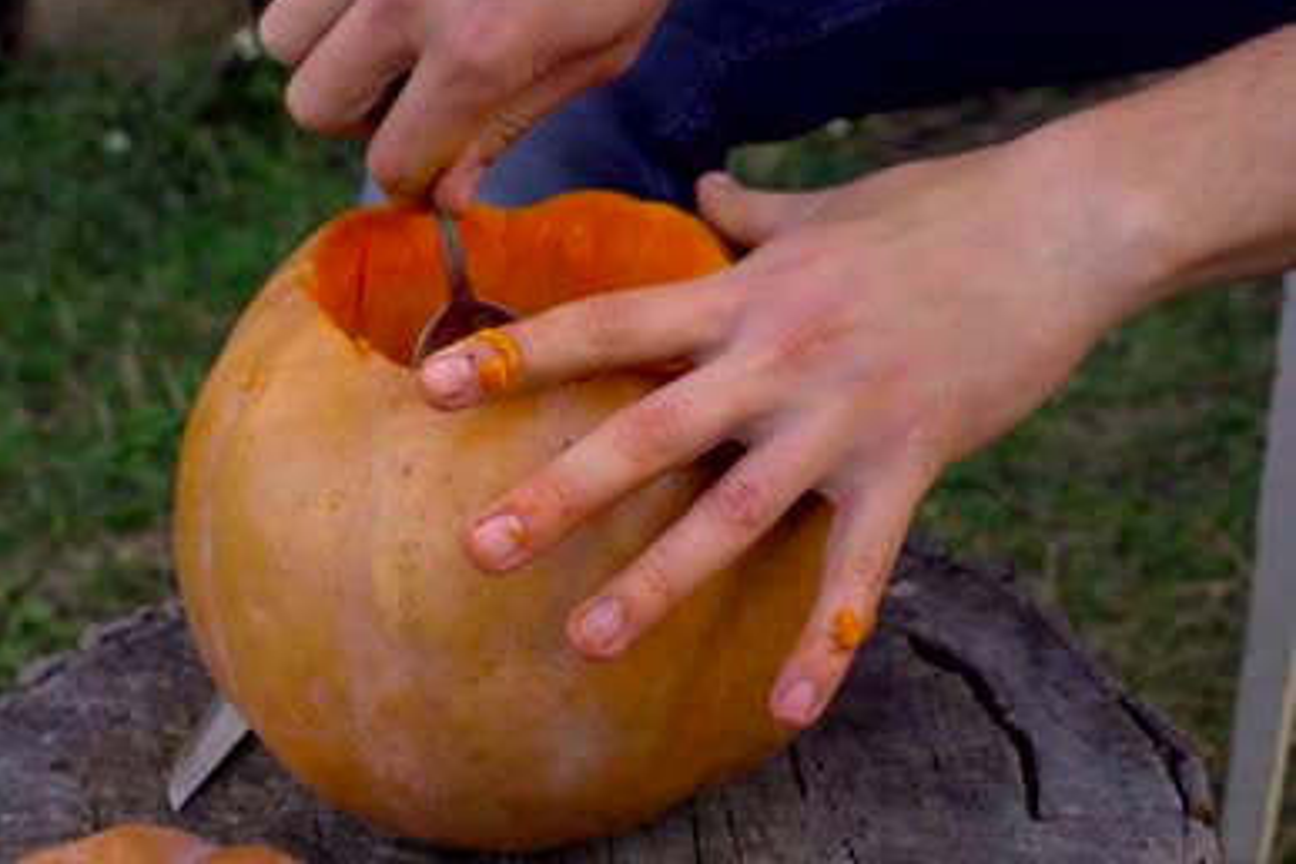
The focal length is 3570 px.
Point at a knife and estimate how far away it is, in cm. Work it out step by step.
Location: (205, 748)
Edge pixels: (172, 808), (232, 704)
Size in pixels = √((232 − 172)² + (808 − 704)²) = 120 px
Actual size ≈ 3.5 cm
Distance from the camera = focal length × actual size ÷ size in pixels = 3570 × 3.5 ÷ 120 = 104.1 cm
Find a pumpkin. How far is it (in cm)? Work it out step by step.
Location: (403, 584)
Edge pixels: (303, 249), (617, 825)
Size in pixels = √((617 − 303)² + (825 − 249)²) = 656 px
Actual size ≈ 17.3 cm
Distance from the camera = focal length × actual size ÷ size in pixels = 3570 × 17.3 ÷ 656 = 94.1 cm
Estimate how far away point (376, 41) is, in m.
0.934
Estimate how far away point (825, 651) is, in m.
0.876
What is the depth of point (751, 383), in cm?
88.4
